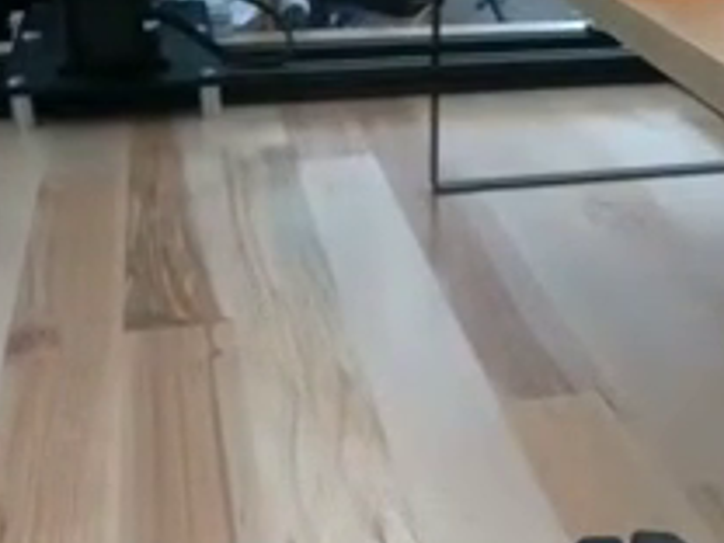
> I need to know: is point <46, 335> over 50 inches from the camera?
Nope
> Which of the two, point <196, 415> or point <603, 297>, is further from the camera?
point <603, 297>
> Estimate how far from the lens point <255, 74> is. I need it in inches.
28.1
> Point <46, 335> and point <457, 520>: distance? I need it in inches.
7.9
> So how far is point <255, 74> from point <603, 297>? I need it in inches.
12.6
